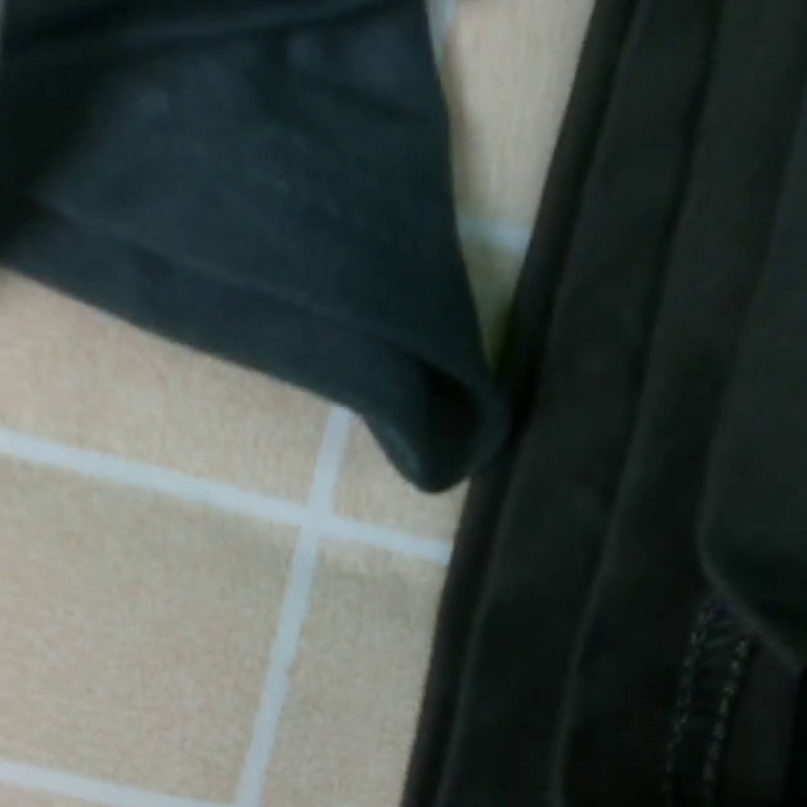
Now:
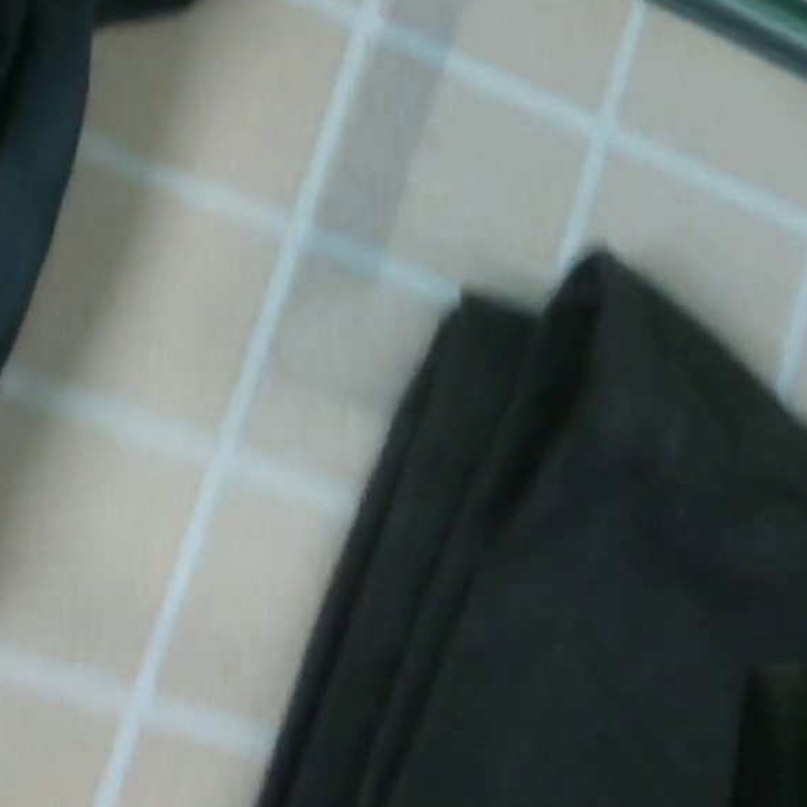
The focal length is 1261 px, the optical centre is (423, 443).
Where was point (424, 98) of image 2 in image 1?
out of view
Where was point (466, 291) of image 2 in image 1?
out of view
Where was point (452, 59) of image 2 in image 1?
out of view
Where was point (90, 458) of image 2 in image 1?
out of view
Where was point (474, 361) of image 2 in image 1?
out of view
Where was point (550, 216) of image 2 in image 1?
out of view
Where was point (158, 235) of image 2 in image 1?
out of view
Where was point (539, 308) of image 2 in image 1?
out of view
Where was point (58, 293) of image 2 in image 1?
out of view
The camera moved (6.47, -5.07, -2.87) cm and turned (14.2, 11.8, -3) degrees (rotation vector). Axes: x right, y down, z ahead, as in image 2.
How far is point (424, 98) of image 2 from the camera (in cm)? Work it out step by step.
In image 1: out of view, so can't triangulate
Estimated depth ≈ 22.0 cm
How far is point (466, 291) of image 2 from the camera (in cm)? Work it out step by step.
In image 1: out of view, so can't triangulate
Estimated depth ≈ 21.6 cm
